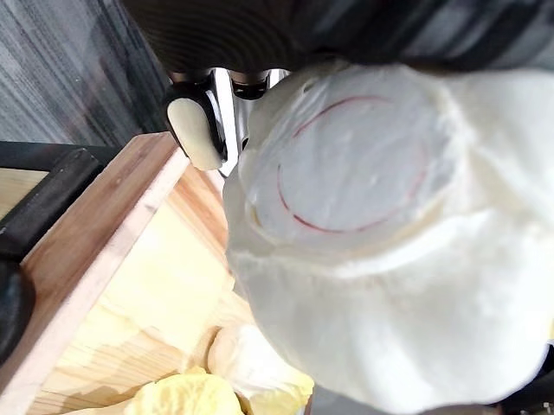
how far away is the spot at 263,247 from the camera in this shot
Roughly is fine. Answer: It's about 3 inches away.
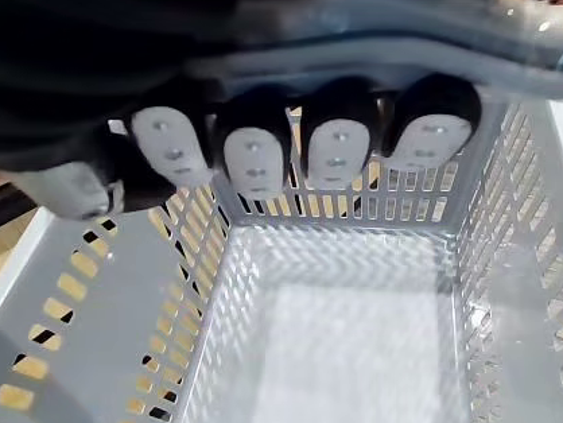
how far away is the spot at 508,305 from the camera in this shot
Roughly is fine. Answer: It's about 10 inches away.
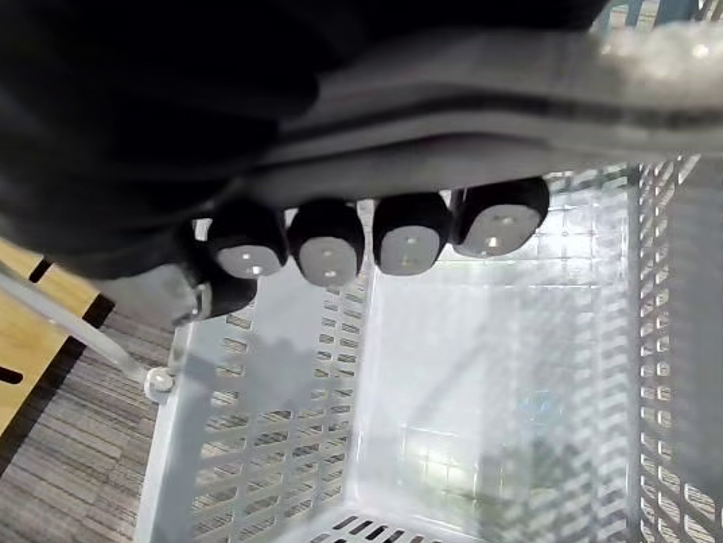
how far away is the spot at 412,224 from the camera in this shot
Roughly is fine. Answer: It's about 3 inches away.
